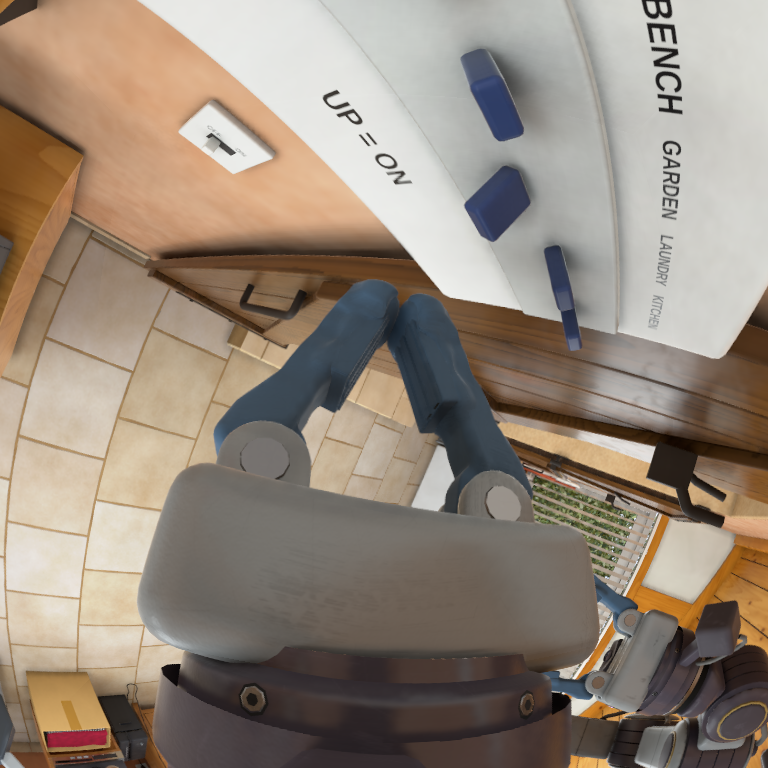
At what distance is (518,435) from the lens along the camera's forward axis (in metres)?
2.06

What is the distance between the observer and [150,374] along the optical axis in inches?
49.62

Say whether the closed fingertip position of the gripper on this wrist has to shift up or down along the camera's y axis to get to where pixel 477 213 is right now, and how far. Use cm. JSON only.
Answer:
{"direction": "up", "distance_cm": 3.0}

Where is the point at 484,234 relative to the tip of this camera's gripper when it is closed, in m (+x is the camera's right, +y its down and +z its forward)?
(0.031, -0.027, -0.006)

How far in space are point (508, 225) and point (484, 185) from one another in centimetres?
1.7

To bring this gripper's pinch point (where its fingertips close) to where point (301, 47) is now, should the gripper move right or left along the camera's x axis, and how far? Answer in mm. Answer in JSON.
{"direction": "left", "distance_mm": 31}

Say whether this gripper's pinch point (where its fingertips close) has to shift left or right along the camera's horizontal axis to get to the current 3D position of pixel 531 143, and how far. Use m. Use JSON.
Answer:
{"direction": "right", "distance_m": 0.041}

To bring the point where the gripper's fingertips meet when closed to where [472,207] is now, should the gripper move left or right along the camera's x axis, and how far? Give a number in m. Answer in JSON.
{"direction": "right", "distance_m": 0.025}

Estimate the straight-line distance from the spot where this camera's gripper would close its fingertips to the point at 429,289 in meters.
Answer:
0.22

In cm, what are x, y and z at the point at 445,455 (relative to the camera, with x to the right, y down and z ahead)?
(53.0, 61.6, 311.1)

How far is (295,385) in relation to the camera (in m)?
0.08

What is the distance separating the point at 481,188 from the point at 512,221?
0.02 meters

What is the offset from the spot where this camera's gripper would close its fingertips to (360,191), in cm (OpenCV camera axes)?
(-1.5, -7.3, 4.8)

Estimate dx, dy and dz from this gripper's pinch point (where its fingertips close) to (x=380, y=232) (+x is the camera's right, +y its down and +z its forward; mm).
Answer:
(-7, -142, 261)

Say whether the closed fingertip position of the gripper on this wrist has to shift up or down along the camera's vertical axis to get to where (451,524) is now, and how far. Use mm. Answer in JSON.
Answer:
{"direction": "down", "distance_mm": 45}

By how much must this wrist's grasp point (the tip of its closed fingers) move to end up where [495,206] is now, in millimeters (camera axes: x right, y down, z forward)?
(32, -33, -16)

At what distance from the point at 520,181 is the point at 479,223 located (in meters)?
0.02

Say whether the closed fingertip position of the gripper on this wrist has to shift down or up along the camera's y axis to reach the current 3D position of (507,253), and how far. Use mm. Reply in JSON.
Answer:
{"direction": "up", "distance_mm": 37}

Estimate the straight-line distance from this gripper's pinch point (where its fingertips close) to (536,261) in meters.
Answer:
0.08

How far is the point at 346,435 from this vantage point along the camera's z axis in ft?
7.46
